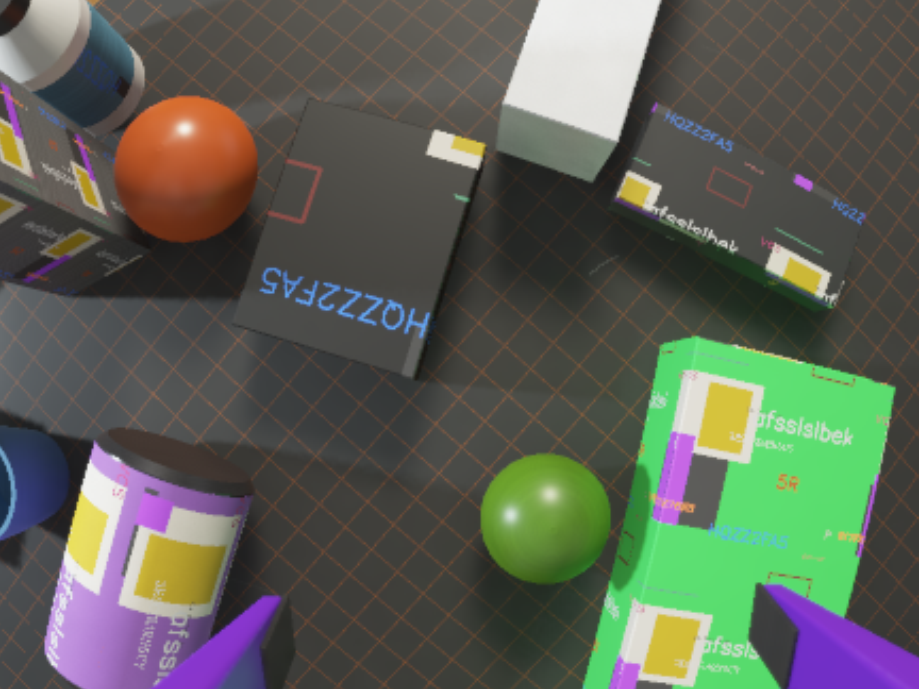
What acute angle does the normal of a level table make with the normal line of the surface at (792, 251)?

0°.

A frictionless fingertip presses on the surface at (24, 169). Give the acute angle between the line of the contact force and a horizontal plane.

0°.

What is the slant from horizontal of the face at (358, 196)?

0°.

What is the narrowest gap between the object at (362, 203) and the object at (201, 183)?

1.3 cm.

